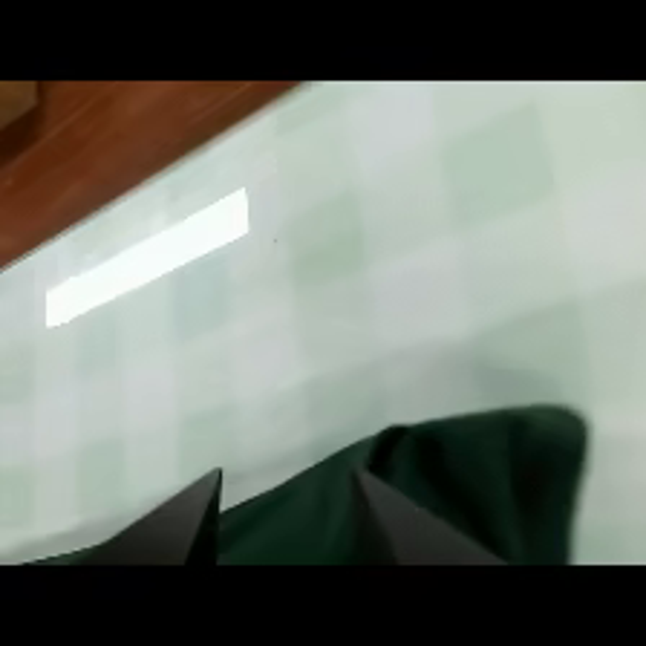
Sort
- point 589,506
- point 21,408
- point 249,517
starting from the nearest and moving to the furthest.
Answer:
point 589,506
point 249,517
point 21,408

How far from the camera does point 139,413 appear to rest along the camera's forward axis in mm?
346

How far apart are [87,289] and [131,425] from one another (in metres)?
0.095

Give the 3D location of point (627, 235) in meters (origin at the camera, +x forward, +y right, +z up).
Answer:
(0.219, 0.114, 0.041)

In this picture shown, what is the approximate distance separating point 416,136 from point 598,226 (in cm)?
8.5

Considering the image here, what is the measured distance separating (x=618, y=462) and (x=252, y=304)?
0.169 meters

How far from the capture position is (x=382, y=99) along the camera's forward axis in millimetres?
287

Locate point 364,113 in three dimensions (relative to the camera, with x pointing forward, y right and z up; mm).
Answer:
(292, 37, 108)

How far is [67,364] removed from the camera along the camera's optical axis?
0.390m

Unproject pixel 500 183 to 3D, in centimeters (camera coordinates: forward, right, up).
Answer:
(24.8, 8.2, 6.6)

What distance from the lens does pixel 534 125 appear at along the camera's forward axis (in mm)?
242

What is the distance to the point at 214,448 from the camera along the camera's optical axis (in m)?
0.312

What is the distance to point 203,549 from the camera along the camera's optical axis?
16.5 cm

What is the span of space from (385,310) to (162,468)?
13.9 cm

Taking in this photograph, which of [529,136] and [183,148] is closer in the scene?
[529,136]

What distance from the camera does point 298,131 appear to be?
12.31 inches

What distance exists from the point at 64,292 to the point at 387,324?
225mm

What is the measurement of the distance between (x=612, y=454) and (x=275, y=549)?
0.133 metres

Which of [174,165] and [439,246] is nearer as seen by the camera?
[439,246]

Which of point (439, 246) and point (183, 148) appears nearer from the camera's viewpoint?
point (439, 246)

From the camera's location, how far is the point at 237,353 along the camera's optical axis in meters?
0.314

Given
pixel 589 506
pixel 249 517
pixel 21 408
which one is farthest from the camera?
pixel 21 408

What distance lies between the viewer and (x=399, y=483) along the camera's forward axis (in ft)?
0.770
